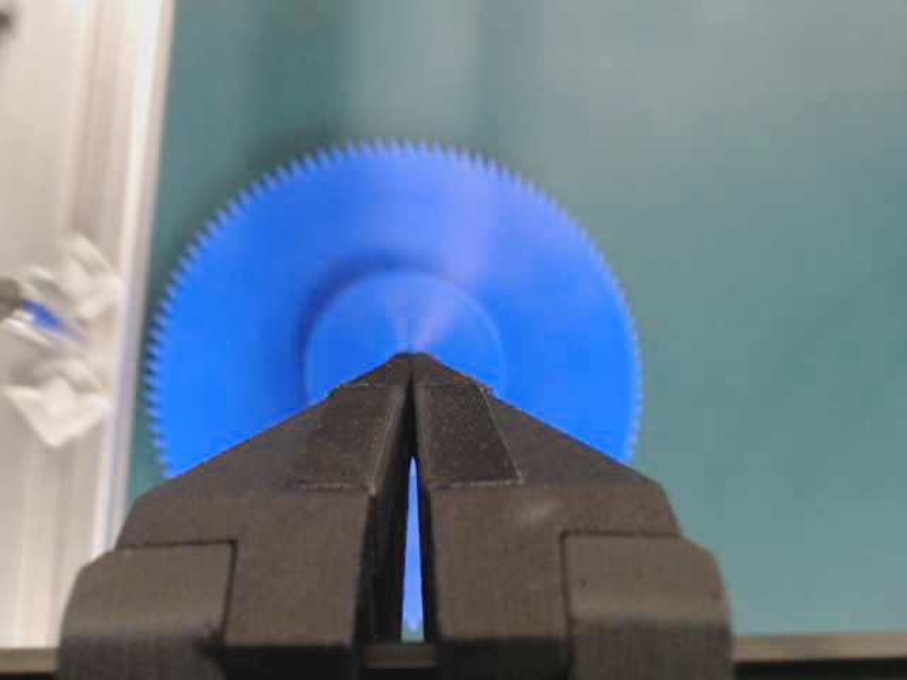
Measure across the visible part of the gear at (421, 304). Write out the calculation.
Real size ≈ 15.3 cm
Endpoints: (161, 313), (624, 298)
Size in pixels = sqrt((624 - 161)^2 + (313 - 298)^2) = 463 px
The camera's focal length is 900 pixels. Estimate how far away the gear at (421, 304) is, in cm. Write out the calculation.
Distance from the camera = focal length * real size / size in pixels = 900 * 15.3 / 463 = 29.7 cm
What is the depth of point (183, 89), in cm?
31.0
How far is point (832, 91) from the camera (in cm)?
34.7
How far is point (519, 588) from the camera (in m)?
0.09
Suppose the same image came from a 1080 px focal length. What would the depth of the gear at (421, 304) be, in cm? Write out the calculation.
Distance from the camera = focal length * real size / size in pixels = 1080 * 15.3 / 463 = 35.7 cm
